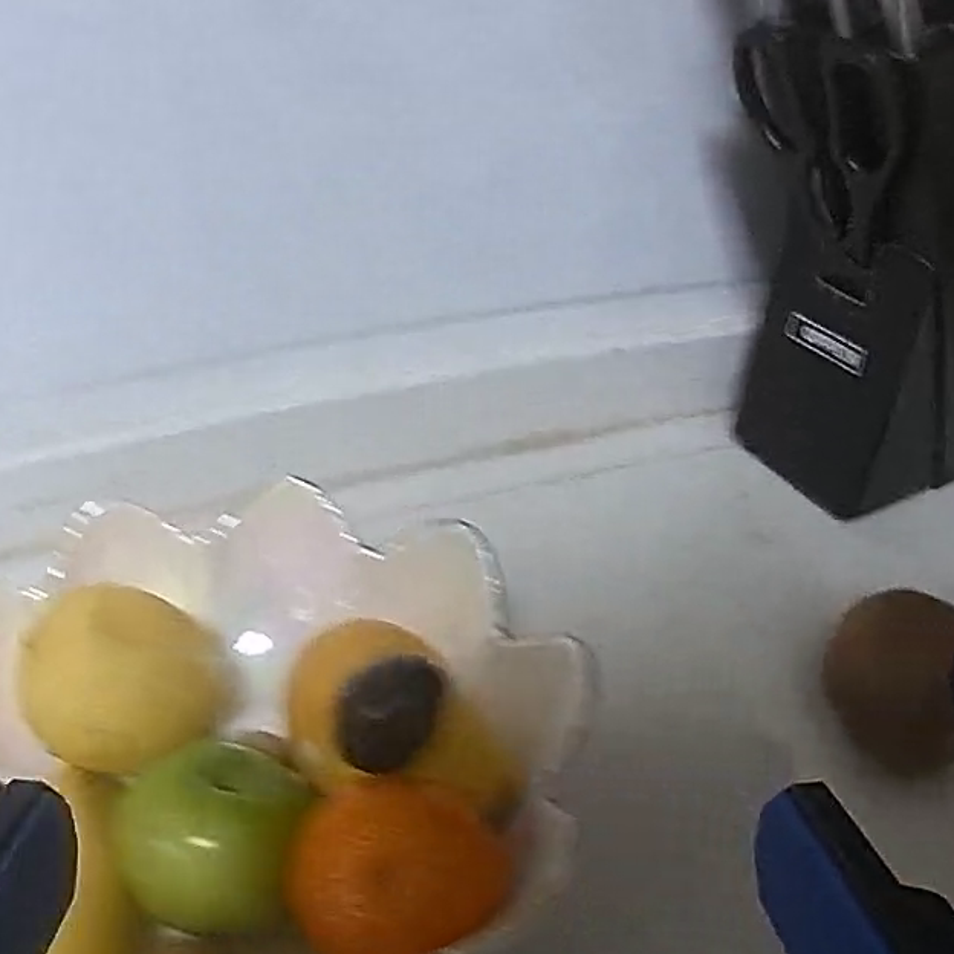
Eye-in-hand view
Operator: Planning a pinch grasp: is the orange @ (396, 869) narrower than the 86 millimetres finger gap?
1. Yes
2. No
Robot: 1
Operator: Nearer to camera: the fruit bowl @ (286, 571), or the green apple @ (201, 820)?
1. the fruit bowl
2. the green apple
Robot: 2
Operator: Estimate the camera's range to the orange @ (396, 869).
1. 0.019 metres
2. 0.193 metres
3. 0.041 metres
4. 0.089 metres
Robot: 2
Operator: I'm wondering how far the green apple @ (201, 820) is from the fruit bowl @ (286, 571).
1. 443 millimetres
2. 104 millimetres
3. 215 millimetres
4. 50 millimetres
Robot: 2
